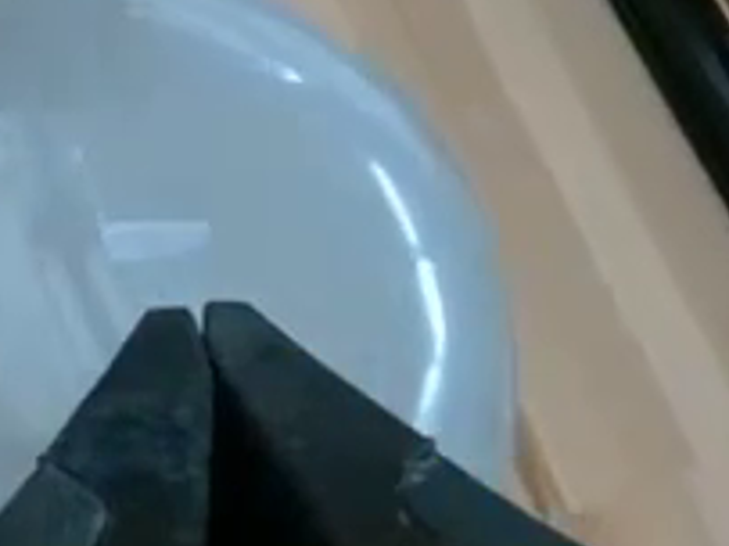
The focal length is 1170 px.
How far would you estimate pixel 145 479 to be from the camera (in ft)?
0.238

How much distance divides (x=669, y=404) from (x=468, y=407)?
0.704ft

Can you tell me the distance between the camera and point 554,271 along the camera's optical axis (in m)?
0.357

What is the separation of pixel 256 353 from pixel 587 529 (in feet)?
0.814

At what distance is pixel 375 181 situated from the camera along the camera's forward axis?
0.154 metres

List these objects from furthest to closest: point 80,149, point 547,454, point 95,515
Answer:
point 547,454
point 80,149
point 95,515

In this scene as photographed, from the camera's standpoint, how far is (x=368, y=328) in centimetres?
14.8

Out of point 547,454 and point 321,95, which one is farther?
point 547,454

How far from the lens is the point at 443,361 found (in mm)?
149

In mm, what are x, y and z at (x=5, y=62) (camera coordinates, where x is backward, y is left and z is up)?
(-144, 46, 27)

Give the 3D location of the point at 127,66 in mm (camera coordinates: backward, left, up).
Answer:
(-148, 30, 27)

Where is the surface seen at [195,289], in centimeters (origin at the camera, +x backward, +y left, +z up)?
(-14.4, 2.1, -0.2)

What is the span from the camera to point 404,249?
0.152 metres

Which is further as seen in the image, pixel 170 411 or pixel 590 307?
pixel 590 307

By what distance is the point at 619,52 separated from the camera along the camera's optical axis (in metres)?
0.399

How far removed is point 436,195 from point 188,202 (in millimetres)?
32

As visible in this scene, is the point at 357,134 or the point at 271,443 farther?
the point at 357,134

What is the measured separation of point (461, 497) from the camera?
0.074 m

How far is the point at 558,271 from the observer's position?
35.7 cm

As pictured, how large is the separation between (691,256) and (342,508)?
1.047ft

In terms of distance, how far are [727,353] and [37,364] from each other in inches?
10.52

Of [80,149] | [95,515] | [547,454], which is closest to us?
[95,515]
